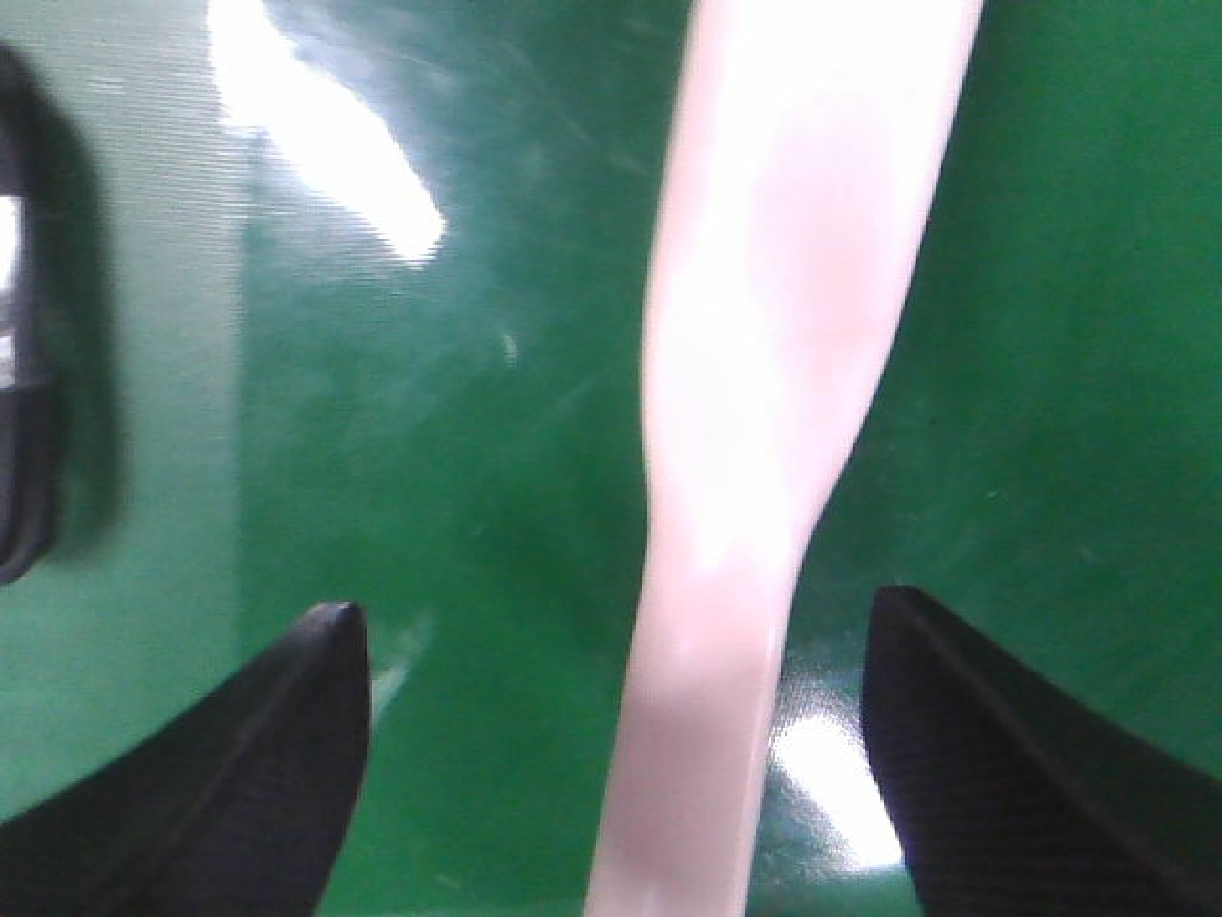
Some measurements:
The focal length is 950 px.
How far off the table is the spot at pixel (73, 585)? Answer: 0.000 meters
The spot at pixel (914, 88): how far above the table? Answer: 0.053 meters
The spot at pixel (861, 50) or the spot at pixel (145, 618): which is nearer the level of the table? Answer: The spot at pixel (145, 618)
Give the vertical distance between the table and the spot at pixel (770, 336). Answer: 0.057 meters
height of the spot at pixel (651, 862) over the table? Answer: 0.071 meters
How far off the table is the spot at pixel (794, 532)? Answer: 0.059 meters
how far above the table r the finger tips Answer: 0.089 meters
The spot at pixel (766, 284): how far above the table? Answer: 0.056 meters
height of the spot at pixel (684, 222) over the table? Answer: 0.051 meters
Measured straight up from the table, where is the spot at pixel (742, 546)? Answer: 0.061 meters
